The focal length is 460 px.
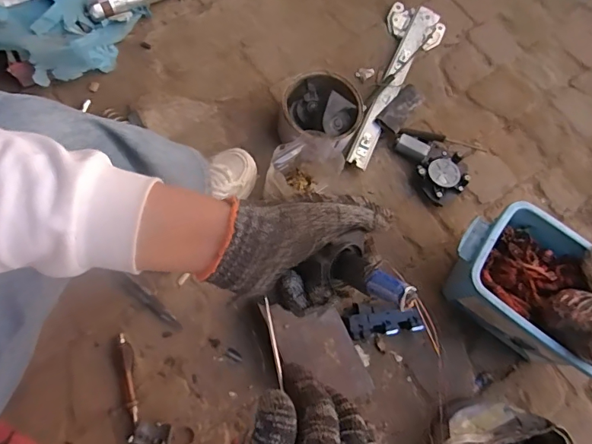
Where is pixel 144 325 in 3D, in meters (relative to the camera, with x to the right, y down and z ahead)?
(-0.259, 0.177, 0.770)

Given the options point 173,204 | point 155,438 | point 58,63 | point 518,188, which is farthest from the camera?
point 518,188

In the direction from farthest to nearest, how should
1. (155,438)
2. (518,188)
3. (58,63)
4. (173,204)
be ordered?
(518,188)
(58,63)
(155,438)
(173,204)

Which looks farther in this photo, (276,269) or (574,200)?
(574,200)

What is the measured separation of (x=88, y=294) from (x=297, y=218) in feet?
1.974

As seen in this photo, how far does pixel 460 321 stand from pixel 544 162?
0.396 meters

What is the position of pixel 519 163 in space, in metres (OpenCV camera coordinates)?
(0.464, -0.123, 0.965)

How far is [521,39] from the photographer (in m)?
1.053

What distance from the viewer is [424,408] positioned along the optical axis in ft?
2.566

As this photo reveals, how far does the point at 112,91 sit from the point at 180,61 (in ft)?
0.492

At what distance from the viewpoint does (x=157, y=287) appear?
2.524 feet

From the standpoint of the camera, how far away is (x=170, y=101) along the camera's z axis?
891mm

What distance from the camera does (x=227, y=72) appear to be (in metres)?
0.930

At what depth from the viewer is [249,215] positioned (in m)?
0.293

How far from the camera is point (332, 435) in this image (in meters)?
0.286

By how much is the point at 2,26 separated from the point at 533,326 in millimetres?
1015

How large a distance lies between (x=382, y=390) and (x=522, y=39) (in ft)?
2.747

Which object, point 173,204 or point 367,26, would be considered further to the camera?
point 367,26

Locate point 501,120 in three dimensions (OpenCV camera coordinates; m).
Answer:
(0.438, -0.217, 0.987)

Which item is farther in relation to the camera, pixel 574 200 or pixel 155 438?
pixel 574 200

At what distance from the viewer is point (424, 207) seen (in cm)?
90.1

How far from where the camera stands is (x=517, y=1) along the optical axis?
108.0 cm

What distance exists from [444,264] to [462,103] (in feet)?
1.186
